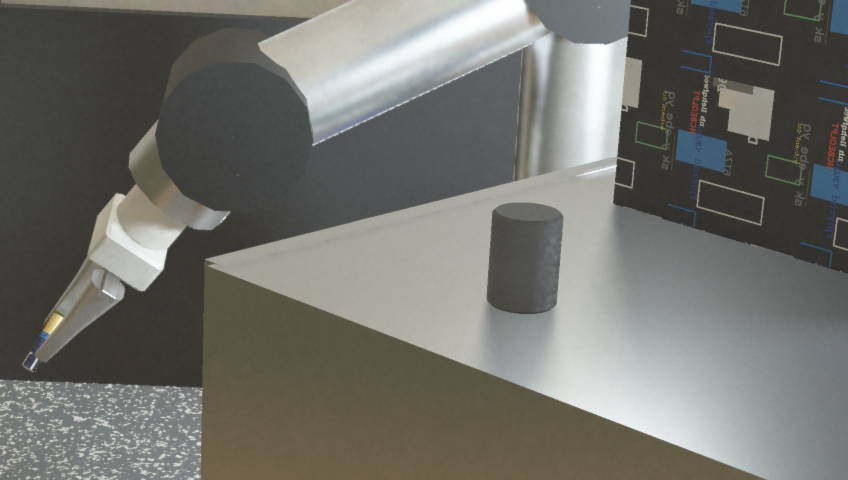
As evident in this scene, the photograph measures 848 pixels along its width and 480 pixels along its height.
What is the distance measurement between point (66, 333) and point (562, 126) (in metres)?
0.374

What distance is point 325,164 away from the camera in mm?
1796

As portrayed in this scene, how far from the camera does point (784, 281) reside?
72.4cm

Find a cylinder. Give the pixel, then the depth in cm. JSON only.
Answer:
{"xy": [524, 257], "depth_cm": 66.4}

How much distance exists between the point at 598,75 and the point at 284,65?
8.57 inches

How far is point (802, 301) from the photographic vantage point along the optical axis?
2.305ft

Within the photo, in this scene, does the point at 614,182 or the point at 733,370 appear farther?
the point at 614,182

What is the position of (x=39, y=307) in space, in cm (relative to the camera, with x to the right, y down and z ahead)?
(-37.9, 6.6, 183.1)

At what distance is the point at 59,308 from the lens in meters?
1.347

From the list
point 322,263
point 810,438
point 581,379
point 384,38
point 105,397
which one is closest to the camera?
point 810,438

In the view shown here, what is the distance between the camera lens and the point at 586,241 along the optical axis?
2.496 feet

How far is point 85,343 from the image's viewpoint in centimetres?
184.4

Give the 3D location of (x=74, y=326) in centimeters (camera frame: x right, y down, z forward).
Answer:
(-24.3, 6.0, 129.2)

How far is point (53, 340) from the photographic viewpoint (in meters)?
1.304

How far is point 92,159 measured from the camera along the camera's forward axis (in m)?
1.788

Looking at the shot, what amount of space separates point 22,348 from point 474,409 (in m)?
1.291

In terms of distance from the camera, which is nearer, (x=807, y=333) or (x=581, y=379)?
(x=581, y=379)

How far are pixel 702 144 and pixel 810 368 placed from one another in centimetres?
16.4
